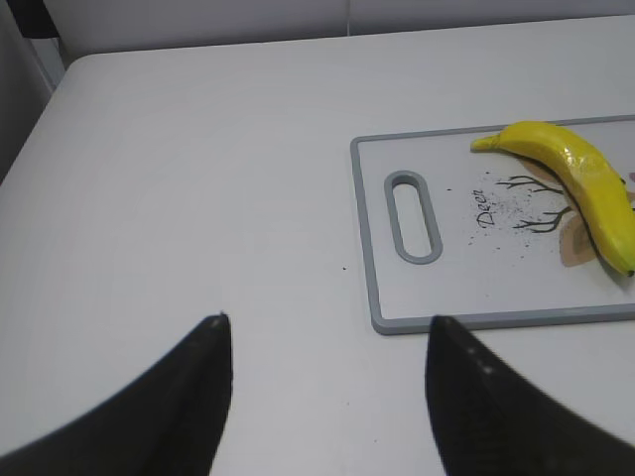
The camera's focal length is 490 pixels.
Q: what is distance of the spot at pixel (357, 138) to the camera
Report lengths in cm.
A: 51.2 cm
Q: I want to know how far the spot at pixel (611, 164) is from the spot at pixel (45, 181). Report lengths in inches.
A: 22.1 in
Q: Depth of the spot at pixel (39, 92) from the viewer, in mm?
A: 685 mm
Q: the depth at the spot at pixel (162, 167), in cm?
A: 51.0 cm
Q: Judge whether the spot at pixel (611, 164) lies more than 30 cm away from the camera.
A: yes
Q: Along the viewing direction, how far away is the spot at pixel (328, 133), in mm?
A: 529 mm
